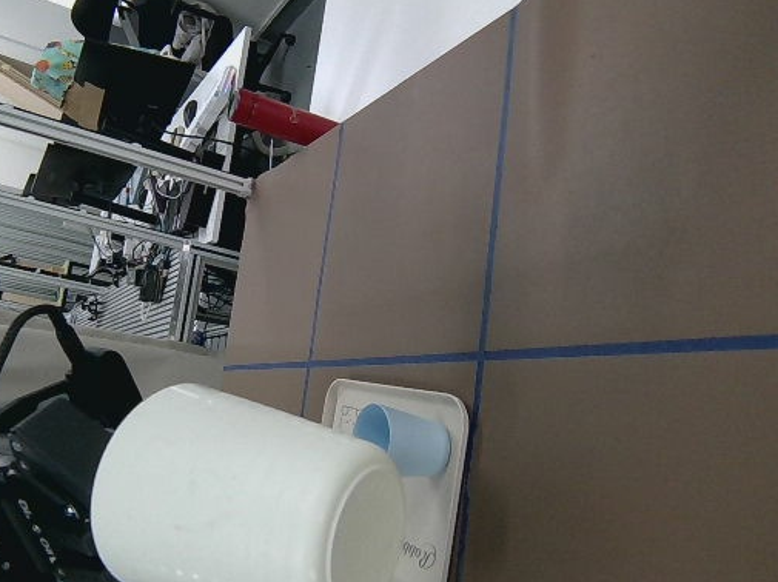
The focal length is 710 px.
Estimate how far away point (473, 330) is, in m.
0.75
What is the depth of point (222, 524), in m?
0.24
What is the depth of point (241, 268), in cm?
147.2
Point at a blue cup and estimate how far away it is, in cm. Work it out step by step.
Pixel: (415, 441)
Edge pixels: (355, 427), (449, 458)
Span in pixels = sqrt((449 - 355)^2 + (458 - 427)^2) = 99 px
Physical span: about 10.2 cm
Distance = focal length * physical span / span in pixels = 710 * 10.2 / 99 = 73.2 cm
